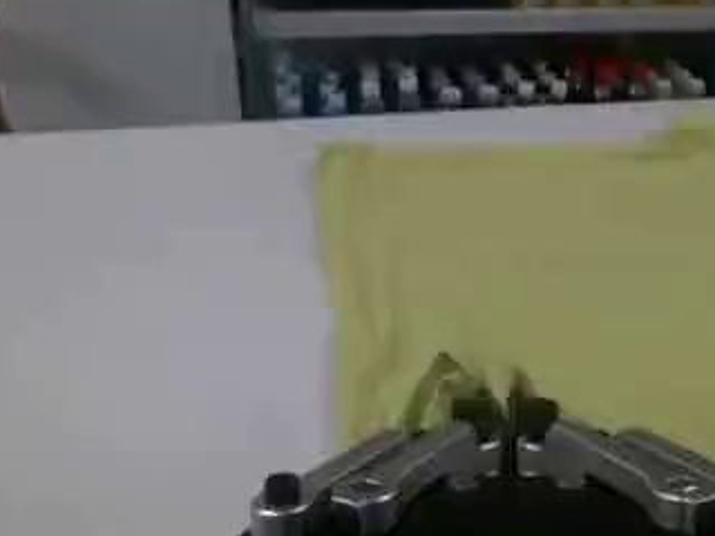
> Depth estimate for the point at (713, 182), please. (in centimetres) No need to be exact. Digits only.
48
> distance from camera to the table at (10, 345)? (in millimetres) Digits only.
358
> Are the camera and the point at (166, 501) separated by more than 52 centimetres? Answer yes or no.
no
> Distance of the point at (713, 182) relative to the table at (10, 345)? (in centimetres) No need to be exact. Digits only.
43
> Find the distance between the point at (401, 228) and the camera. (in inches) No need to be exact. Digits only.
17
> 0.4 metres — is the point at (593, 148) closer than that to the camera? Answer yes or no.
no
